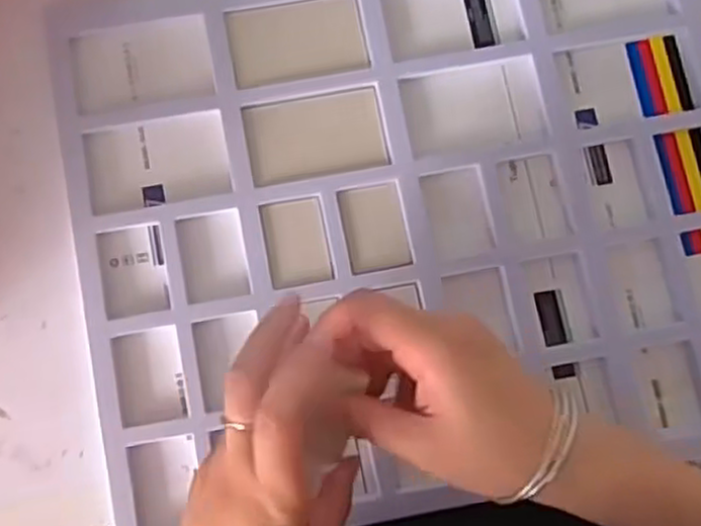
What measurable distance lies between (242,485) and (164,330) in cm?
15.4

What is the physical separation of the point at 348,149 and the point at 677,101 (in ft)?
0.729

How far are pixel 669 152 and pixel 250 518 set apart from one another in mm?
357

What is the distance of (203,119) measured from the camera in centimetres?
45.7

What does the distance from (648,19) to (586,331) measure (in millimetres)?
212

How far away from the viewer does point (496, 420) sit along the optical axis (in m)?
0.335

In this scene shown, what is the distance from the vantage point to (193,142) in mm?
457

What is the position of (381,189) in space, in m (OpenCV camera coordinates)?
(0.018, -0.048, 0.469)

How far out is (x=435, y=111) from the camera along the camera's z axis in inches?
19.12

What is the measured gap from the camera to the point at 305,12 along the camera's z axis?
18.50 inches

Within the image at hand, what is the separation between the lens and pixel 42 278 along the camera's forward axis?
0.447m

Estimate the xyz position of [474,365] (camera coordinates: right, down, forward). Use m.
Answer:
(0.052, 0.044, 0.335)

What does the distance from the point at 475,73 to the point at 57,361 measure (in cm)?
33.1

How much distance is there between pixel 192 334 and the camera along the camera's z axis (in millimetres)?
447

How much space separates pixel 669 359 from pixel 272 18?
33.1 centimetres

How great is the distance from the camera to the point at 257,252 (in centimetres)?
45.6

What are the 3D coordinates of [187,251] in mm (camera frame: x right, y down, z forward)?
(-106, -8, 460)

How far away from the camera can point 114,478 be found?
0.434 meters
